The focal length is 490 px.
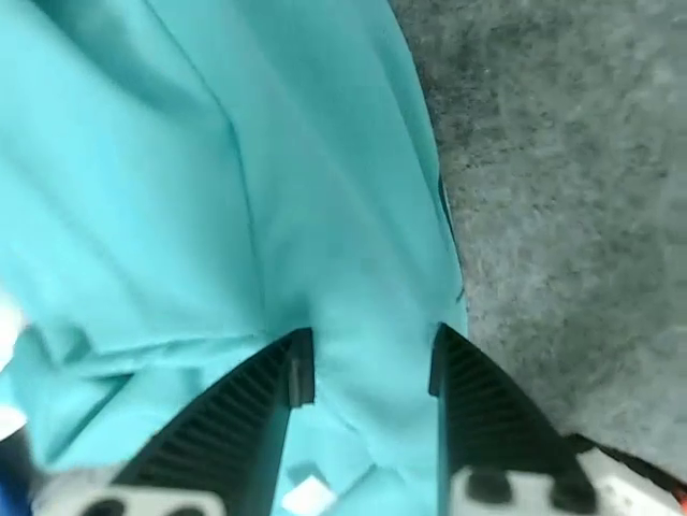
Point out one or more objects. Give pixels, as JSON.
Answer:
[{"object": "crumpled teal shirt", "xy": [216, 161]}]

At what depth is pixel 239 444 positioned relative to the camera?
0.090 metres

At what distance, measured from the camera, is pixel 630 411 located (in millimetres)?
191

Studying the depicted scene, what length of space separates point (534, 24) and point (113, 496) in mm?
150

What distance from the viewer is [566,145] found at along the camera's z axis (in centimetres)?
15.3

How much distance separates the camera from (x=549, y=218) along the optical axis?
0.163 metres

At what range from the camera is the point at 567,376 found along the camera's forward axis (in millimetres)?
188

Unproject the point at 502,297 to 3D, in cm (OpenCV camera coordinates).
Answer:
(6.2, 1.7, 17.9)

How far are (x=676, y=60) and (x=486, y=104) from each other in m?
0.056

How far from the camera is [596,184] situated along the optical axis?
0.158 metres

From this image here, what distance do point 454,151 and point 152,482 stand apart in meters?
0.122

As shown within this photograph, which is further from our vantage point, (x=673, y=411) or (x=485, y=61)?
(x=673, y=411)

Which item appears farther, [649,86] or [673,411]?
[673,411]

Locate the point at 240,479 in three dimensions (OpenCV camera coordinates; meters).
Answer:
(-0.015, 0.037, 0.081)

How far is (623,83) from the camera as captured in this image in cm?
14.5

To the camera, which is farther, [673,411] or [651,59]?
[673,411]

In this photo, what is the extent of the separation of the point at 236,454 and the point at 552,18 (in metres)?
0.138

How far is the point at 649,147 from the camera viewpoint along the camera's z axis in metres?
0.153
